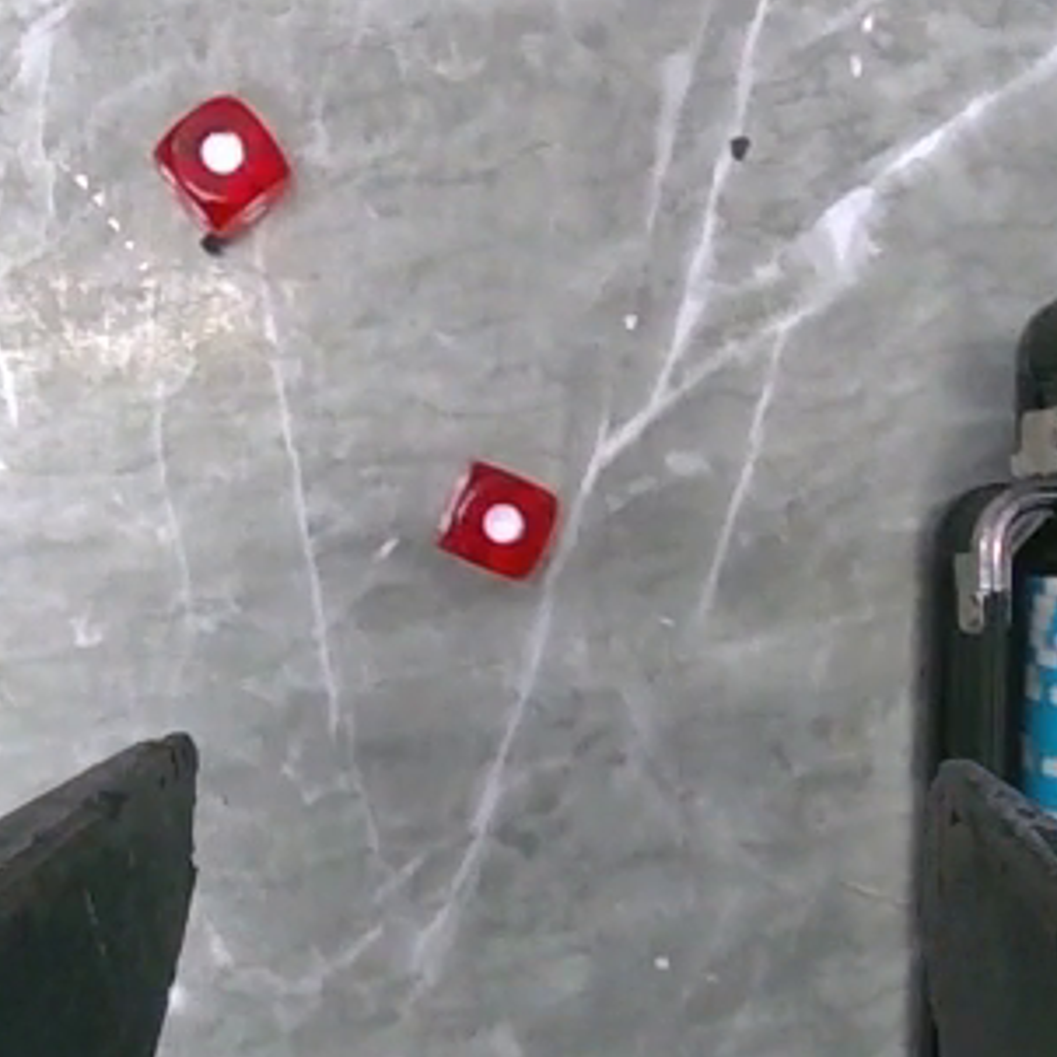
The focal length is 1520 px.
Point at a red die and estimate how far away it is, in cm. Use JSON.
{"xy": [222, 159], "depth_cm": 25.7}
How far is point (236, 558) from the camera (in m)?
0.276
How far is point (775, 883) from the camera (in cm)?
30.5
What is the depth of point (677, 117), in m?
0.286
